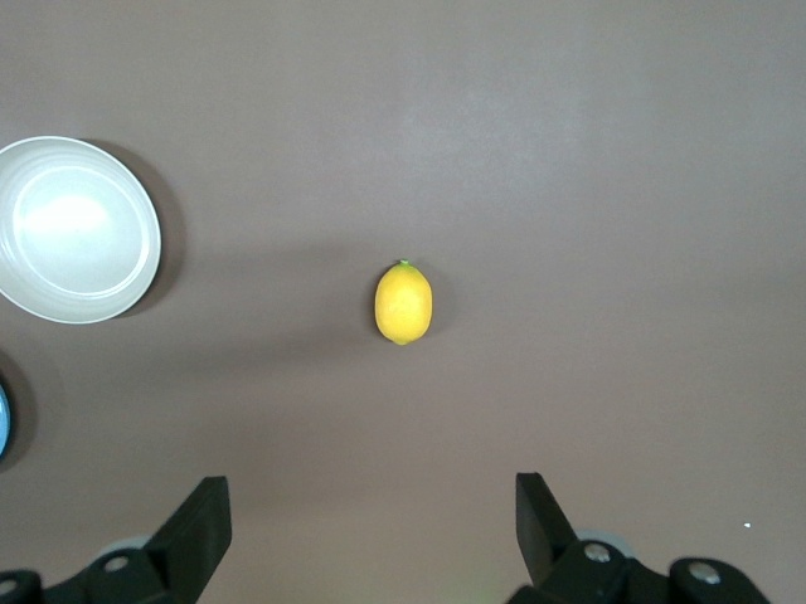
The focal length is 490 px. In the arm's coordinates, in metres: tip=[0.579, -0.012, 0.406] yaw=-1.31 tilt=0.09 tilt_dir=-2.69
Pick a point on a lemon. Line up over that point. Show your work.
Lemon: pixel (404, 290)
Spot straight below the gripper: (386, 290)
Offset right in the picture ≈ 0.020 m
Offset up in the picture ≈ 0.002 m
Picture right, in the arm's axes = (cos(yaw), sin(yaw)) = (cos(-1.31), sin(-1.31)) = (0.258, -0.966)
Picture up, in the arm's axes = (-sin(yaw), cos(yaw)) = (0.966, 0.258)
Move = offset right · picture right + offset up · picture up = 0.020 · (0.258, -0.966) + 0.002 · (0.966, 0.258) = (0.007, -0.019) m
Goal = tip + move = (0.579, -0.012) + (0.007, -0.019) = (0.586, -0.031) m
Length of the move = √(0.007² + (-0.019)²) = 0.02025 m
Lined up before the move (within 0.02 m)? 0.02025 ≥ 0.02, so no
